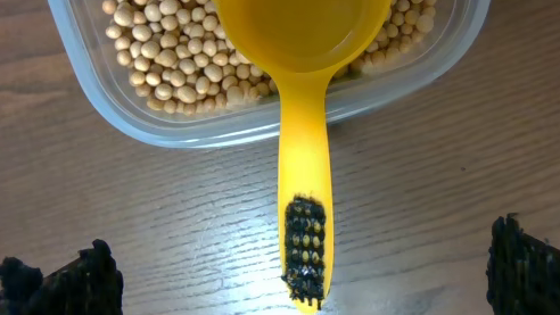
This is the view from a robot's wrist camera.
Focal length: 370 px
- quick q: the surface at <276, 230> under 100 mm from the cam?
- no
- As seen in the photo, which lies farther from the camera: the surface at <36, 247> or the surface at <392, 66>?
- the surface at <36, 247>
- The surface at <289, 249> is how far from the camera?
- 147 mm
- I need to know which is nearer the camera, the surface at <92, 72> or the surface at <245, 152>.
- the surface at <92, 72>
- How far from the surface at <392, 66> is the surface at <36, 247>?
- 244 mm
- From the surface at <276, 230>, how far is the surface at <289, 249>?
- 87 mm
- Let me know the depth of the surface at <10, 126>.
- 226 mm
